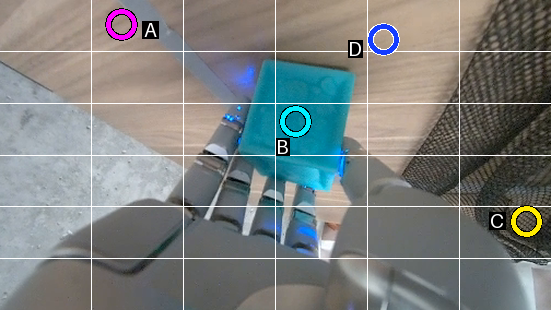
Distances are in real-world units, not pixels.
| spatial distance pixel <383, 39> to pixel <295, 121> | 2.2 inches |
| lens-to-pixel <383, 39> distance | 4.9 inches |
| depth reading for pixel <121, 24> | 6.5 inches |
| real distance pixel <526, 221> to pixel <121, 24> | 15.3 inches |
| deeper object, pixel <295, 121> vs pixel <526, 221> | pixel <526, 221> |
